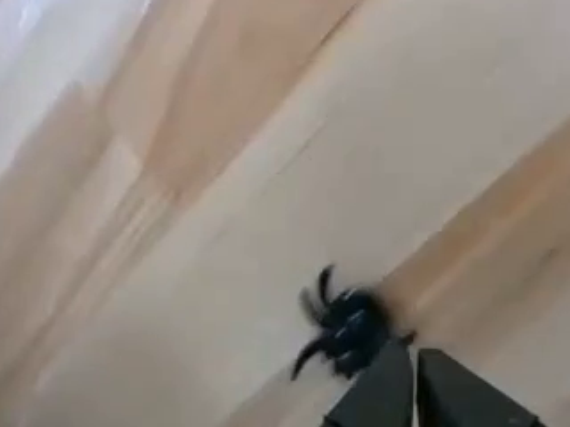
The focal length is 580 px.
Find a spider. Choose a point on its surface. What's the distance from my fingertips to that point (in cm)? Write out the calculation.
Where the fingertips would meet: pixel (414, 372), depth ~ 11.0 cm
Spider: pixel (350, 317), depth ~ 13.5 cm
Forward = object depth - fingertip depth = 13.5 - 11.0 = 2.5 cm
Right of the fingertips ~ -1.3 cm
Down from the fingertips ~ -0.8 cm
Distance = sqrt(forward**2 + right**2 + down**2) = sqrt(2.5**2 + (-1.3)**2 + (-0.8)**2) = 2.9 cm
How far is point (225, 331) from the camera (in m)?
0.145
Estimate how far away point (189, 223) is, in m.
0.141
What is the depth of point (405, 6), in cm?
11.7
